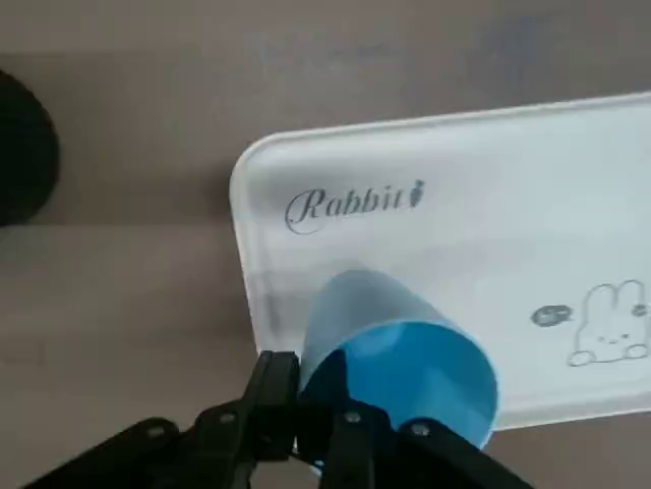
- The tray at (x=529, y=214) from the surface at (x=248, y=253), distance? Round it. Don't use digits.
- seven inches
- Quick one: depth of the surface at (x=143, y=329)? Round it. Don't use digits.
- ten inches
- Can you tell how far the tray at (x=529, y=214) is from the camera? Round it. Don't use digits.
- ten inches
- Guess how far the surface at (x=248, y=253) is from the lens. Round it. Don't use digits.
- ten inches
- need distance the surface at (x=92, y=35) to the surface at (x=135, y=270)
Round it. Don't use digits.
- five inches
